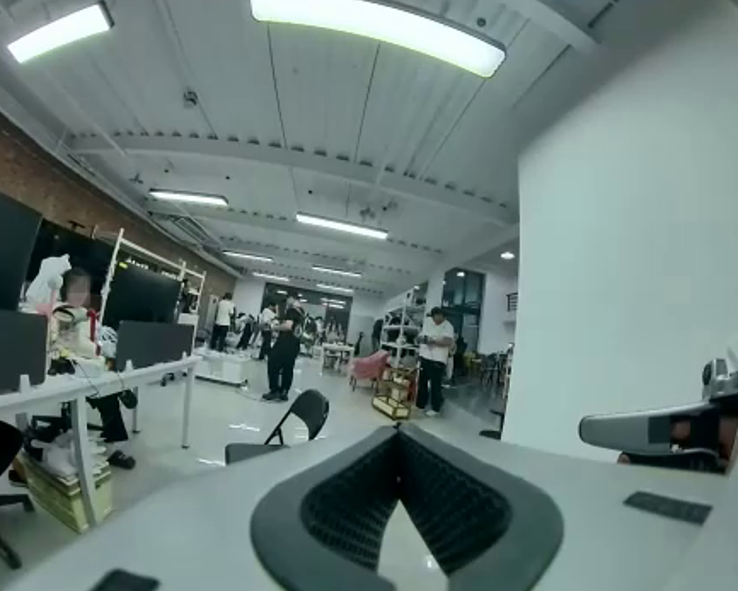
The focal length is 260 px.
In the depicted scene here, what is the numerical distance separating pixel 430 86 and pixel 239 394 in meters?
4.166

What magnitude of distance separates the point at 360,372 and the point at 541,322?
4406 millimetres

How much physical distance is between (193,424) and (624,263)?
3.350m

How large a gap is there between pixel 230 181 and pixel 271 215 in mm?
1091

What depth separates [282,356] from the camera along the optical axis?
359.9cm

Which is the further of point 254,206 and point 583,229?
point 254,206

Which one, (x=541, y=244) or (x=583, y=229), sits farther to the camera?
(x=541, y=244)

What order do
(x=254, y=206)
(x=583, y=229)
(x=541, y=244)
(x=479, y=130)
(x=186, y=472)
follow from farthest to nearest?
(x=254, y=206)
(x=479, y=130)
(x=186, y=472)
(x=541, y=244)
(x=583, y=229)

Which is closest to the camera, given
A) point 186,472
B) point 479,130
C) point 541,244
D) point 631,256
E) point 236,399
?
point 631,256

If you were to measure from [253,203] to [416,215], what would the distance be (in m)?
2.602

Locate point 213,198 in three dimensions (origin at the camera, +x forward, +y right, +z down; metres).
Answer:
(2.992, -2.009, -1.247)

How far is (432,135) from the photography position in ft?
6.510

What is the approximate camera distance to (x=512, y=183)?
2314mm

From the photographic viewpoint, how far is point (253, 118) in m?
2.057

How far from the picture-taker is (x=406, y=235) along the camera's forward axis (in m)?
4.317

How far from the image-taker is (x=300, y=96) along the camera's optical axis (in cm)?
177.3

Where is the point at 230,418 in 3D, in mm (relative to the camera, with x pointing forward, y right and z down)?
(2554, -1554, 1350)

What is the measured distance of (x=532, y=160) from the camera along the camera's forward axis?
1264mm

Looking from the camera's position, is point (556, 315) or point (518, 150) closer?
point (556, 315)

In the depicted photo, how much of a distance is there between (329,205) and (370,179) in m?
1.277

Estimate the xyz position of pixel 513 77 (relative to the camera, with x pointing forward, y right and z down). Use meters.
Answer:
(1.243, 0.918, -1.456)

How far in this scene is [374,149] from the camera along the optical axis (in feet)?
7.578

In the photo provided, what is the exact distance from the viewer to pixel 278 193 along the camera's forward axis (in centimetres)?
349.9
